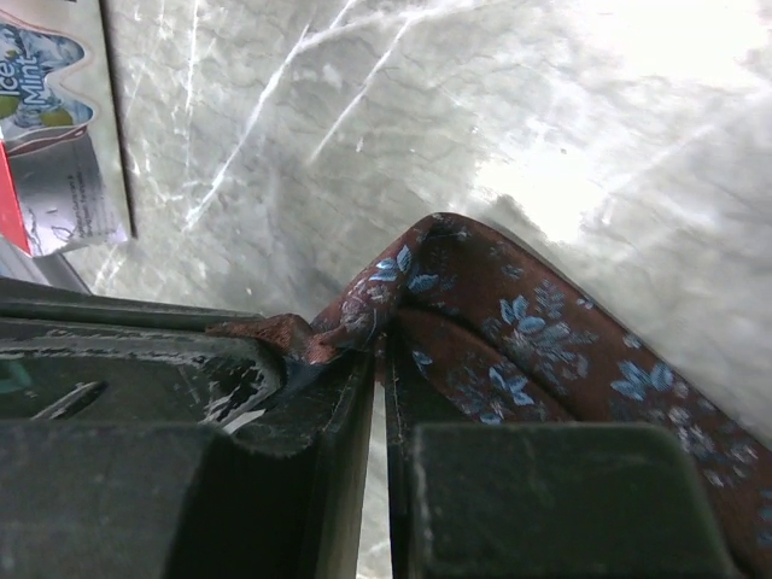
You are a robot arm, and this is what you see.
Say whether the arm needs to shift left or right to align with the fabric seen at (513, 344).
Options: right | left

right

